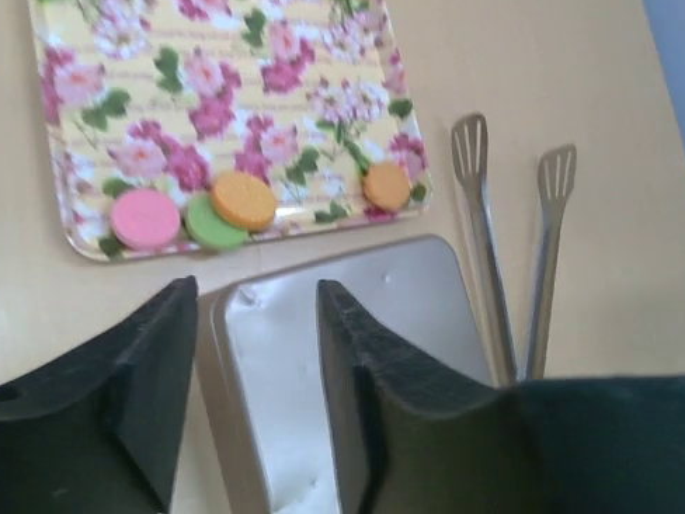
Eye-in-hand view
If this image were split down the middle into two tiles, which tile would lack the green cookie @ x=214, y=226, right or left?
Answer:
right
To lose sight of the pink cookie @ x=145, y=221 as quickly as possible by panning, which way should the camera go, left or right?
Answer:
right
